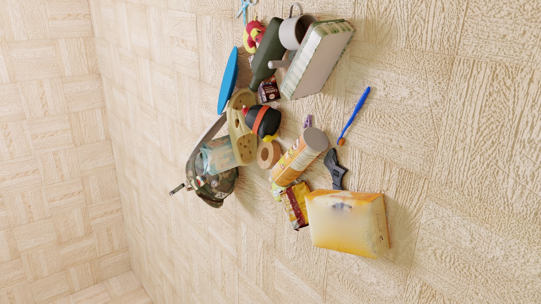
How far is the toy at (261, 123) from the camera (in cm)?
115.0
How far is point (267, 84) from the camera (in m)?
1.121
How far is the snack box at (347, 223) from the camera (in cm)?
96.4
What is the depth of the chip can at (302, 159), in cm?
108.4
